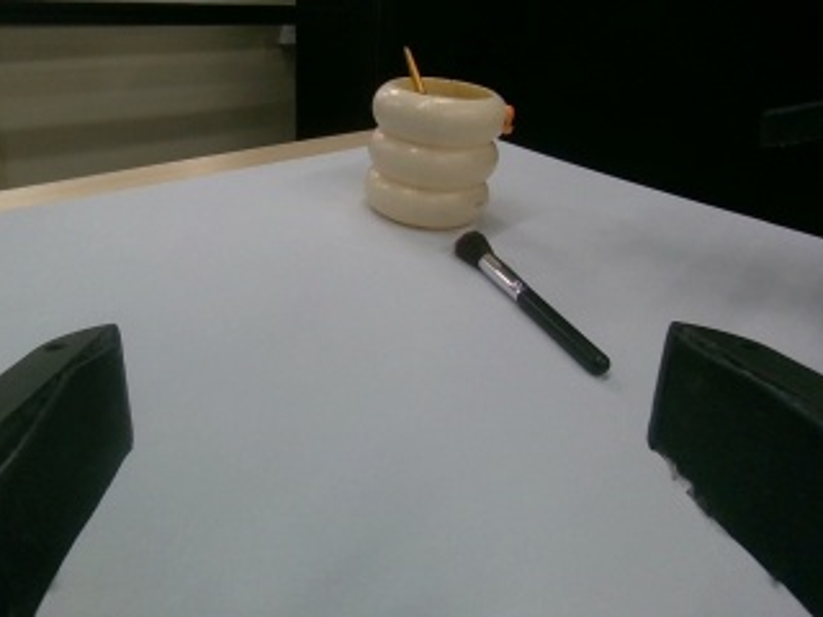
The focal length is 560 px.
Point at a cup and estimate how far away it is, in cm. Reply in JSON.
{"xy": [438, 127], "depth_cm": 39.2}
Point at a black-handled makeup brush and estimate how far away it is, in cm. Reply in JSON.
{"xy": [474, 248], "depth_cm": 39.0}
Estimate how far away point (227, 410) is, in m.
0.25
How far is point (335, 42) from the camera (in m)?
1.45
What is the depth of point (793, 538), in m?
0.07
